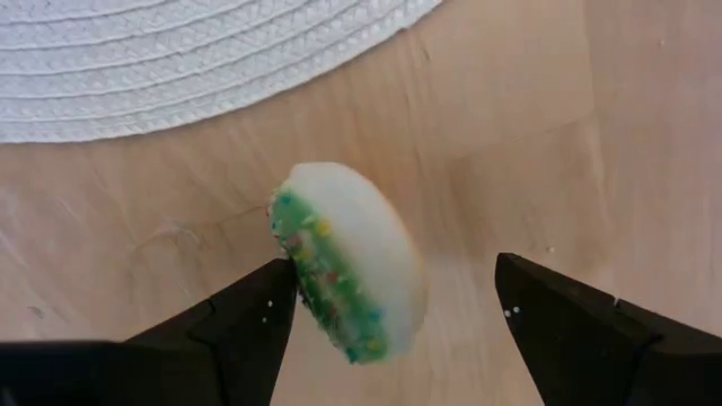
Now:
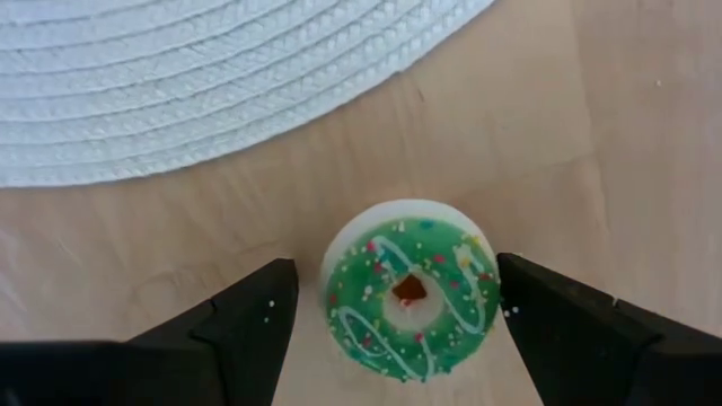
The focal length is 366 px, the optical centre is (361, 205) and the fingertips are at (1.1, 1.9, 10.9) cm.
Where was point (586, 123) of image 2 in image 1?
[587, 83]
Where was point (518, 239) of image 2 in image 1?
[517, 205]
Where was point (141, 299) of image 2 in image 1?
[146, 259]
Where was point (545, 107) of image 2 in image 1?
[548, 67]
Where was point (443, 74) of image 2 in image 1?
[450, 31]
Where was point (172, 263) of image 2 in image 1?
[175, 222]
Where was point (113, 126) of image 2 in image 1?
[112, 81]
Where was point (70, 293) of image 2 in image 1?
[73, 253]
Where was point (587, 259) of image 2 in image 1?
[584, 227]
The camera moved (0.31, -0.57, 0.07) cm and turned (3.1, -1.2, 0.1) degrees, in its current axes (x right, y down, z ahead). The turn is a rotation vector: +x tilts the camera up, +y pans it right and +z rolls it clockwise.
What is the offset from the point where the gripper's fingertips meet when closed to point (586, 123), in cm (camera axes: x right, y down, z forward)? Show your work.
In image 1: (587, 83)
Lens distortion: small
Without the rotation = (587, 83) rotated by (-3.1, 1.2, -0.1) degrees = (594, 103)
Disparity in y = 103 - 123 = -20 px
Pixels from centre = 103 - 205 = -102 px
Depth = (focal length × move down - pixels from centre × move ahead) / disparity = (366 × (-0.57) - (-102) × 0.07) / (-20) = (-208.62 - (-7.14)) / (-20) = -201.48 / (-20) = 10.1 cm
Right of the camera = (x - centre x) × depth / focal length = (586 - 361) × 10.1 / 366 = 6.2 cm
Down from the camera = (y - centre y) × depth / focal length = (123 - 205) × 10.1 / 366 = -2.3 cm
From the fingertips = (right, down, depth) - fingertips = (6.2, -2.3, 10.1) - (1.1, 1.9, 10.9) = (5.1, -4.2, -0.8) cm
Would the fingertips close on that exact spot? no
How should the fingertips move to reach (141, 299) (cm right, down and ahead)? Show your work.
In image 1: (146, 259)
Lens distortion: small
Without the rotation = (146, 259) rotated by (-3.1, 1.2, -0.1) degrees = (154, 279)
Disparity in y = 279 - 299 = -20 px
Pixels from centre = 279 - 205 = 74 px
Depth = (focal length × move down - pixels from centre × move ahead) / disparity = (366 × (-0.57) - 74 × 0.07) / (-20) = (-208.62 - 5.18) / (-20) = -213.8 / (-20) = 10.7 cm
Right of the camera = (x - centre x) × depth / focal length = (141 - 361) × 10.7 / 366 = -6.4 cm
Down from the camera = (y - centre y) × depth / focal length = (299 - 205) × 10.7 / 366 = 2.7 cm
From the fingertips = (right, down, depth) - fingertips = (-6.4, 2.7, 10.7) - (1.1, 1.9, 10.9) = (-7.5, 0.8, -0.2) cm
Would the fingertips close on that exact spot? no
